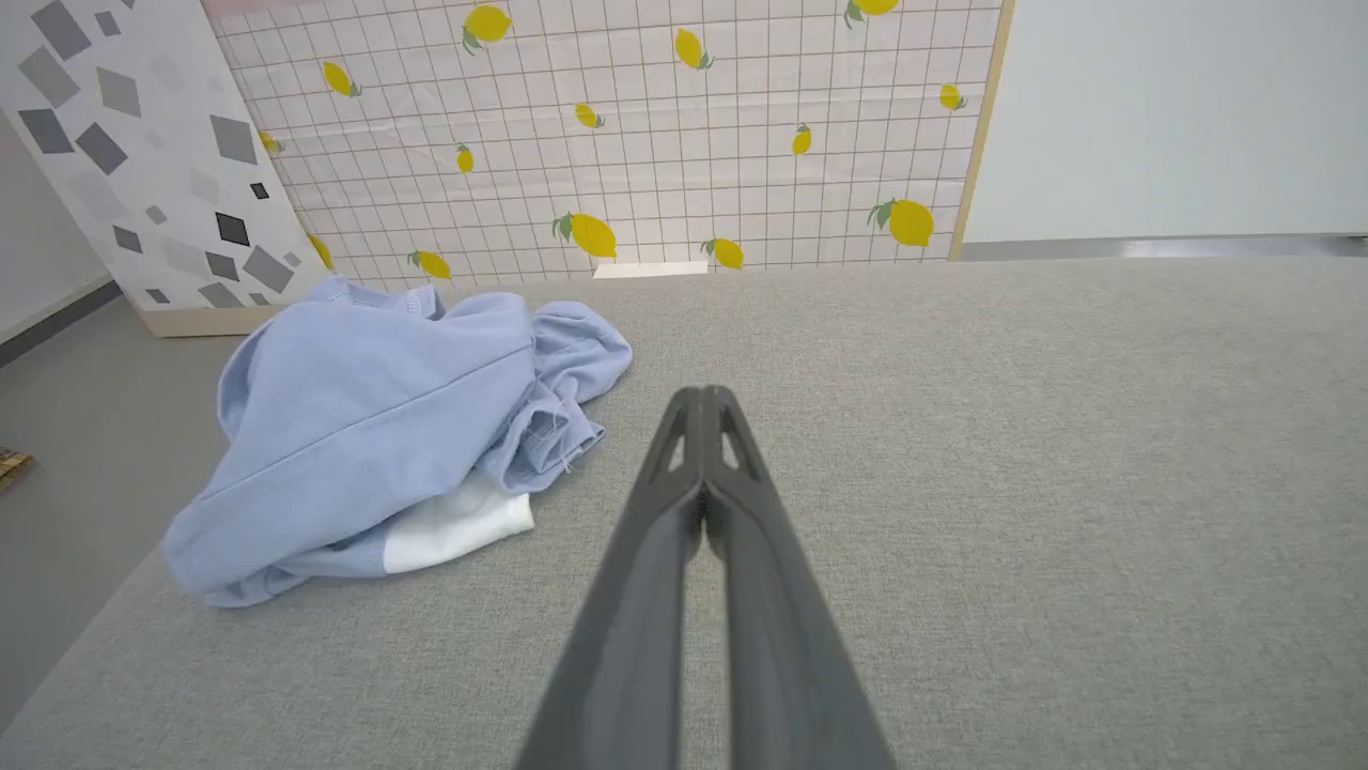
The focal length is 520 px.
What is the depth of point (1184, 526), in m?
0.235
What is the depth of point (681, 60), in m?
0.812
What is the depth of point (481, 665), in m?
0.216
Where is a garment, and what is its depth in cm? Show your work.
Position in the image: (387, 394)
Edges: (312, 295), (422, 500)
Span in the image = √((422 - 312)² + (500 - 295)²) = 233 px
Physical span ≈ 10.7 cm
Depth = focal length · physical span / span in the image = 520 · 10.7 / 233 = 23.9 cm
